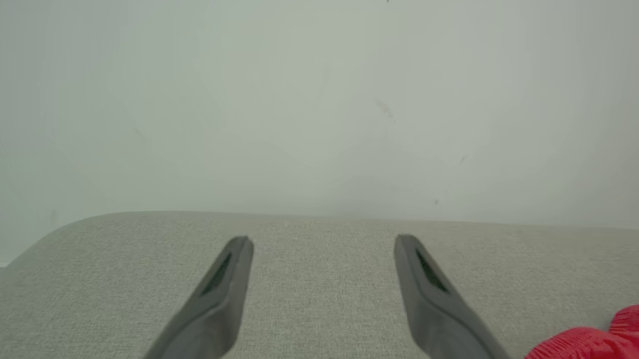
The spot at pixel (216,299) is at a depth of 80mm.
The distance separating the spot at pixel (490,9) and the spot at pixel (282,127) is roughly 379mm.
The spot at pixel (603,107) appears at a camera distance of 645mm.
The spot at pixel (203,73) and the spot at pixel (216,299) sit about 584mm from each other.
From the spot at pixel (27,124) to the spot at pixel (603,107) it is 1025mm.
The photo places the spot at pixel (365,105) at a depth of 631mm.
The camera depth at the spot at pixel (282,127) is 640mm.
